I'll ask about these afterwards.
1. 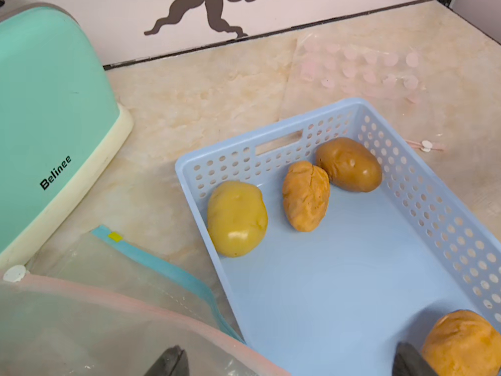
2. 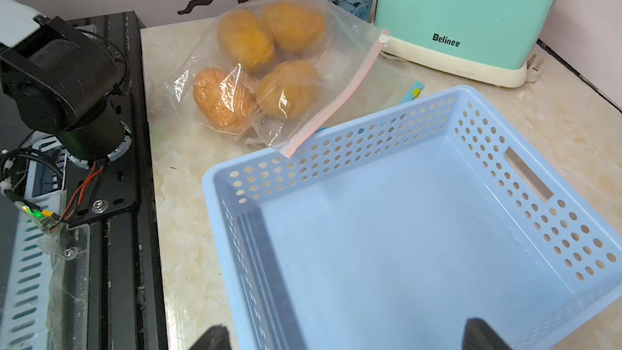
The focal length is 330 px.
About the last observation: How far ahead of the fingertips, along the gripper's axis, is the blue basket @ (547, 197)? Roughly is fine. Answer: Approx. 25 cm
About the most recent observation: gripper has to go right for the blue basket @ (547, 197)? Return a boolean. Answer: True
